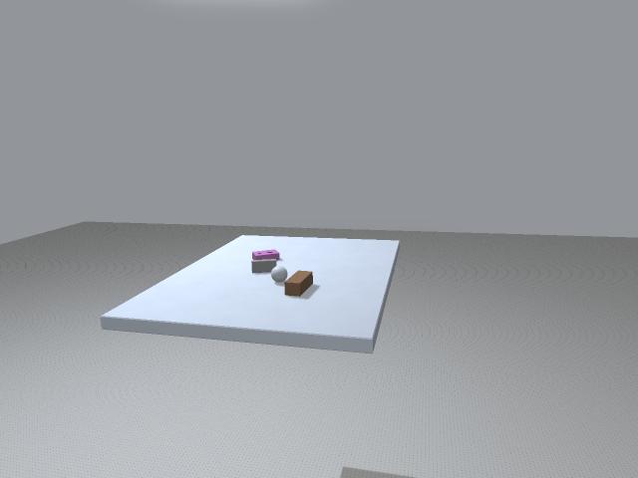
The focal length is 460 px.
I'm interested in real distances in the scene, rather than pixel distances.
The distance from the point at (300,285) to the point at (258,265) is 21.0 centimeters.
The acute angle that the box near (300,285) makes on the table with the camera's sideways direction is 72 degrees.
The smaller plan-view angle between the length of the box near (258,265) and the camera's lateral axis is 8 degrees.
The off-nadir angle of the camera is 77 degrees.
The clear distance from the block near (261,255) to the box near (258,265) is 8.1 centimeters.
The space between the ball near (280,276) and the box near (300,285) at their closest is 2.6 centimeters.
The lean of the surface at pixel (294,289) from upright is 0 degrees.
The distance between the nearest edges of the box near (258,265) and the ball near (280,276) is 6.5 centimeters.
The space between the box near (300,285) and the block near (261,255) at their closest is 21.0 centimeters.
